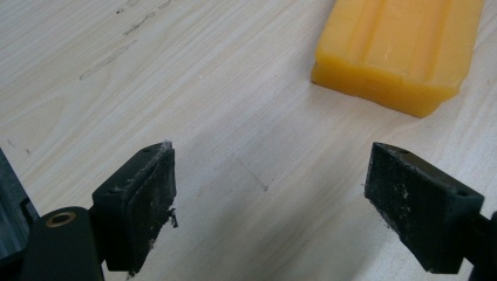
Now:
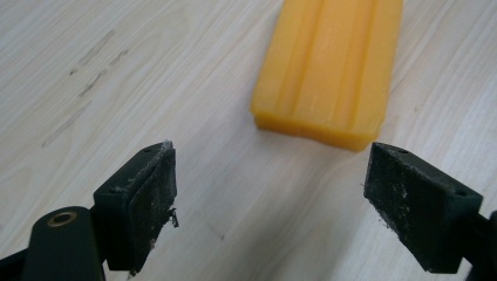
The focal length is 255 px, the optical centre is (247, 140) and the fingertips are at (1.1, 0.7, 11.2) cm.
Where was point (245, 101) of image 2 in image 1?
[300, 55]
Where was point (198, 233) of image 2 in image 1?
[240, 180]
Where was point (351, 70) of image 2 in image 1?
[431, 23]
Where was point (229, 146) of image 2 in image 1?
[279, 98]
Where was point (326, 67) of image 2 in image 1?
[403, 17]
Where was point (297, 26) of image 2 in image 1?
out of view
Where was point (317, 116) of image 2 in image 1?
[390, 64]
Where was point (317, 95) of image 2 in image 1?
[391, 45]
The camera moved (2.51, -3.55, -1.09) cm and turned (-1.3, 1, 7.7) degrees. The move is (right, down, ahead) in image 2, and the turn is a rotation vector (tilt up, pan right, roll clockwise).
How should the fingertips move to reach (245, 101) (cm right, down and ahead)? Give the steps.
Same point in image 1: (300, 55)
Lens distortion: small
Corrected for the turn = (300, 55) rotated by (1.3, -1, -7.7) degrees = (284, 43)
Parallax in y = 43 - 101 = -58 px
Pixels from centre = 43 - 140 = -97 px
Depth = (focal length × move down - pixels from centre × move ahead) / parallax = (255 × (-3.55) - (-97) × (-1.09)) / (-58) = (-905.25 - 105.73) / (-58) = -1010.98 / (-58) = 17.4 cm
Right of the camera = (x - centre x) × depth / focal length = (245 - 247) × 17.4 / 255 = -0.1 cm
Down from the camera = (y - centre y) × depth / focal length = (101 - 140) × 17.4 / 255 = -2.7 cm
From the fingertips = (right, down, depth) - fingertips = (-0.1, -2.7, 17.4) - (1.1, 0.7, 11.2) = (-1.2, -3.4, 6.2) cm
Between the fingers? no
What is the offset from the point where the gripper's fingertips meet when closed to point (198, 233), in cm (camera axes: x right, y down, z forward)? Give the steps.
Same point in image 1: (240, 180)
Lens distortion: small
Corrected for the turn = (240, 180) rotated by (1.3, -1, -7.7) degrees = (241, 175)
Parallax in y = 175 - 233 = -58 px
Pixels from centre = 175 - 140 = 35 px
Depth = (focal length × move down - pixels from centre × move ahead) / parallax = (255 × (-3.55) - 35 × (-1.09)) / (-58) = (-905.25 - (-38.15)) / (-58) = -867.1 / (-58) = 15.0 cm
Right of the camera = (x - centre x) × depth / focal length = (198 - 247) × 15.0 / 255 = -2.9 cm
Down from the camera = (y - centre y) × depth / focal length = (233 - 140) × 15.0 / 255 = 5.5 cm
From the fingertips = (right, down, depth) - fingertips = (-2.9, 5.5, 15.0) - (1.1, 0.7, 11.2) = (-4.0, 4.8, 3.8) cm
Between the fingers? no
